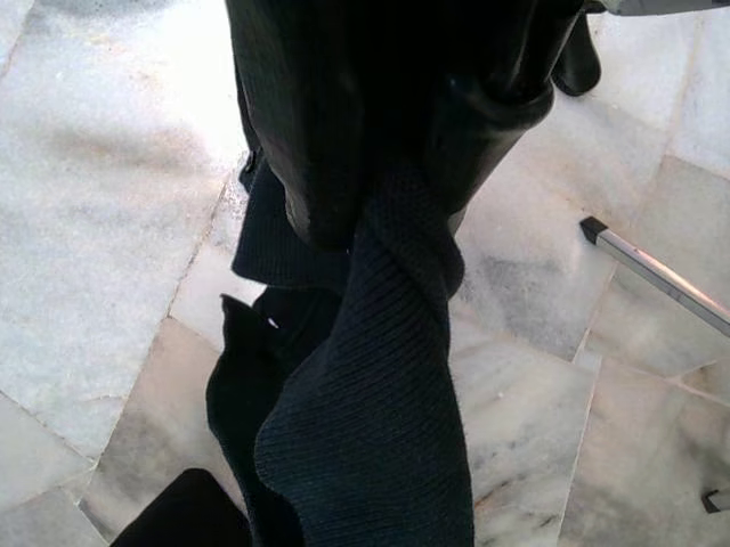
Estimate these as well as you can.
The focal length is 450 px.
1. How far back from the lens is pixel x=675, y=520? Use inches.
27.6 inches.
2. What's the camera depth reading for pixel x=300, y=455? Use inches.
3.2 inches.
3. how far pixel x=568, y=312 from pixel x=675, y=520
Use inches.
14.8 inches.
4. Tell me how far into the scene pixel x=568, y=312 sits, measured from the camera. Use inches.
26.2 inches.
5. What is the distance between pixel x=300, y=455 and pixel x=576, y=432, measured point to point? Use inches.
28.0 inches.
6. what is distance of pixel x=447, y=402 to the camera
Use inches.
3.0 inches.
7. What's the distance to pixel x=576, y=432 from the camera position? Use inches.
26.7 inches.
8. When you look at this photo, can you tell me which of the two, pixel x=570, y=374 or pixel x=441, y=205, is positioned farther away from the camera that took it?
Pixel x=570, y=374.
